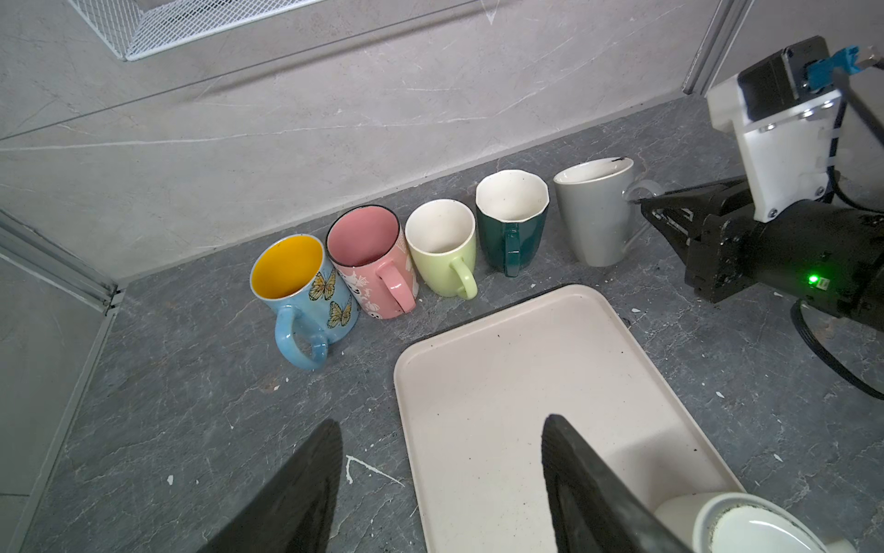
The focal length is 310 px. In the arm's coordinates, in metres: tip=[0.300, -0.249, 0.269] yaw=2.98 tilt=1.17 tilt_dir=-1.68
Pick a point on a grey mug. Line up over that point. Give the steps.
Grey mug: at (596, 216)
Where the gripper would land: (472, 507)
Offset right in the image ≈ 0.154 m
Offset up in the image ≈ 0.232 m
Image right, in the arm's axes = (cos(yaw), sin(yaw)) = (cos(2.98), sin(2.98)) = (-0.987, 0.161)
Image up, in the arm's axes = (-sin(yaw), cos(yaw)) = (-0.161, -0.987)
Move = offset right × image right + offset up × image up = 0.154 × (-0.987, 0.161) + 0.232 × (-0.161, -0.987) = (-0.189, -0.204) m
Target = tip + move = (0.300, -0.249) + (-0.189, -0.204) = (0.111, -0.453) m
Distance to move = √((-0.189)² + (-0.204)²) = 0.278 m
Lined up before the move (within 0.02 m)? 0.278 ≥ 0.02, so no
